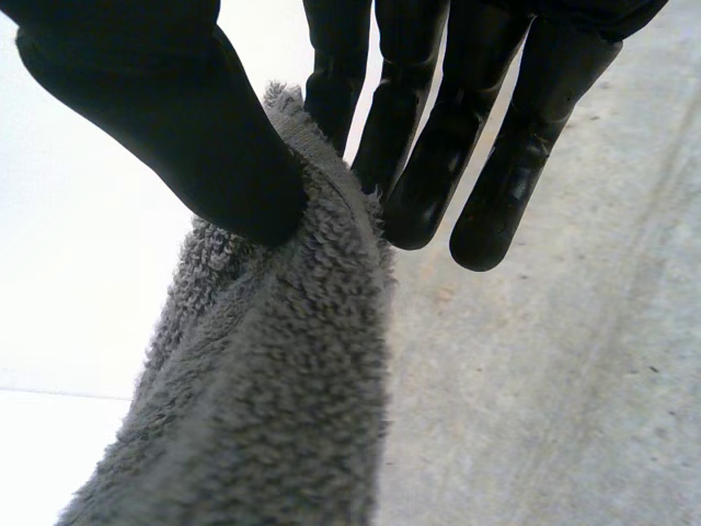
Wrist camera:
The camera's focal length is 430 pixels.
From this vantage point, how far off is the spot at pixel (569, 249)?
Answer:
27.2 in
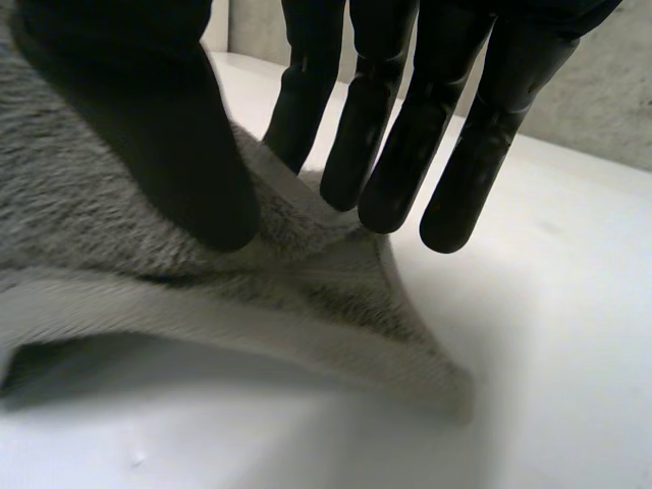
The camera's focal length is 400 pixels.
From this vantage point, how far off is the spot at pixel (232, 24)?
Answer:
34.6 in
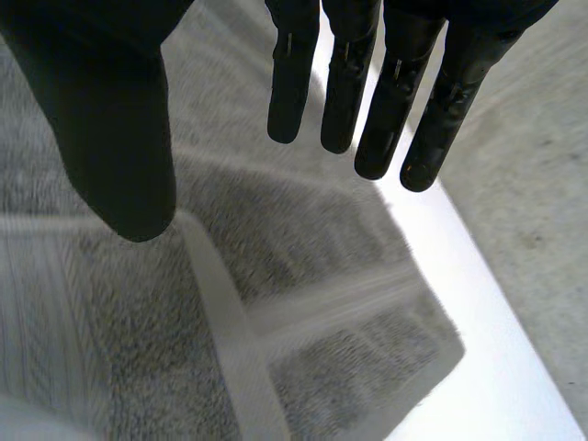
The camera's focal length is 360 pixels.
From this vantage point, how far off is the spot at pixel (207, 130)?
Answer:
10.4 in
